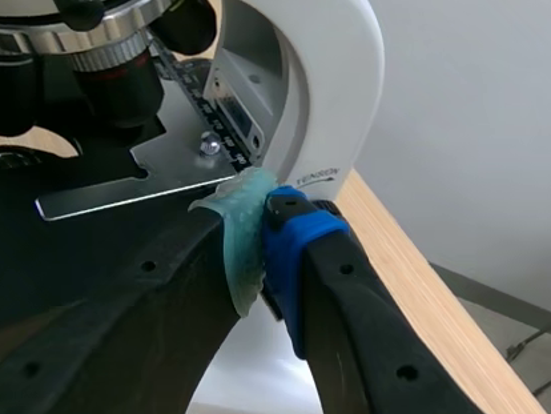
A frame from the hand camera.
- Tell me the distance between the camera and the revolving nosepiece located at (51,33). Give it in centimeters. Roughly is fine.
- The distance from the camera to the revolving nosepiece located at (51,33) comes out to 14 cm.
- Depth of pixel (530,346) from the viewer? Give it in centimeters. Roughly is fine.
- From the look of it, pixel (530,346) is 148 cm from the camera.
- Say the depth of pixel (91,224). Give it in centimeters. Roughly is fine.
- The camera is separated from pixel (91,224) by 17 cm.
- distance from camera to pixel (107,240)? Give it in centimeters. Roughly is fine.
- The distance from the camera to pixel (107,240) comes out to 17 cm.
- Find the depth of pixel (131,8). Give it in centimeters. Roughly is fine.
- The distance from the camera to pixel (131,8) is 14 cm.
